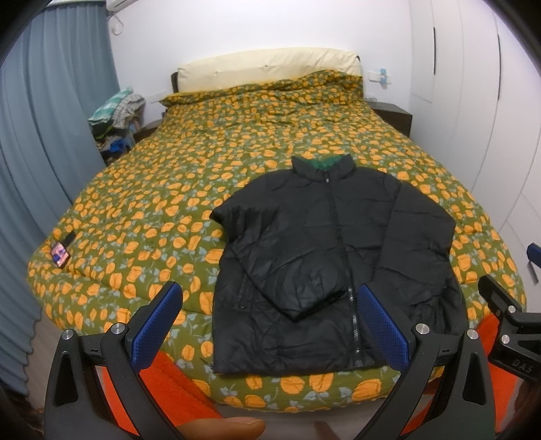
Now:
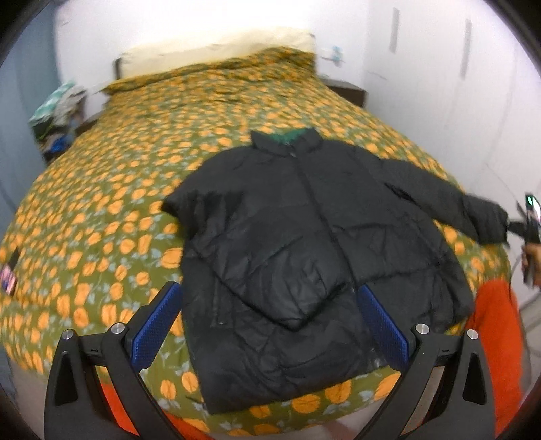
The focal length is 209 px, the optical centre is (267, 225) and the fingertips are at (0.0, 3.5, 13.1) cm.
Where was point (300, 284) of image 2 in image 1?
[305, 285]
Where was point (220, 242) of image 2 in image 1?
[253, 248]
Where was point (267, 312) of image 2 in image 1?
[276, 303]
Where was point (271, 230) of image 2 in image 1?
[293, 242]
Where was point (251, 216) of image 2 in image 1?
[281, 230]
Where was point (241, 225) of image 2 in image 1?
[271, 237]
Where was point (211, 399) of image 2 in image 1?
[218, 362]
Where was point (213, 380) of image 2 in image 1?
[224, 348]
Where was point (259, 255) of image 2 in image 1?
[279, 260]
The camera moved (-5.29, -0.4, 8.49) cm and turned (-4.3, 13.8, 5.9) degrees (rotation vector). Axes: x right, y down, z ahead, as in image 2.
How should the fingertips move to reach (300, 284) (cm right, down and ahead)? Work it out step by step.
Same point in image 1: (305, 285)
Lens distortion: small
With the camera's turn undone = (305, 285) rotated by (4.3, -13.8, -5.9) degrees = (259, 266)
Parallax in x = 259 − 300 = -41 px
Pixels from centre = 259 − 267 = -8 px
Depth = (focal length × move right − pixels from centre × move ahead) ÷ parallax = (209 × (-5.29) − (-8) × 8.49) ÷ (-41) = (-1105.61 − (-67.92)) ÷ (-41) = -1037.69 ÷ (-41) = 25.3 cm
Right of the camera ≈ 4.1 cm
Down from the camera ≈ 7.3 cm
Offset = (right, down, depth) − fingertips = (4.1, 7.3, 25.3) − (0.0, 3.5, 13.1) = (4.1, 3.8, 12.2) cm
Between the fingers? no
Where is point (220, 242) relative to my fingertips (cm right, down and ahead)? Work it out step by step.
Same point in image 1: (253, 248)
Lens distortion: small
With the camera's turn undone = (253, 248) rotated by (4.3, -13.8, -5.9) degrees = (203, 237)
Parallax in x = 203 − 220 = -17 px
Pixels from centre = 203 − 267 = -64 px
Depth = (focal length × move right − pixels from centre × move ahead) ÷ parallax = (209 × (-5.29) − (-64) × 8.49) ÷ (-17) = (-1105.61 − (-543.36)) ÷ (-17) = -562.25 ÷ (-17) = 33.1 cm
Right of the camera ≈ -7.7 cm
Down from the camera ≈ 2.7 cm
Offset = (right, down, depth) − fingertips = (-7.7, 2.7, 33.1) − (0.0, 3.5, 13.1) = (-7.7, -0.8, 20.0) cm
Between the fingers? no
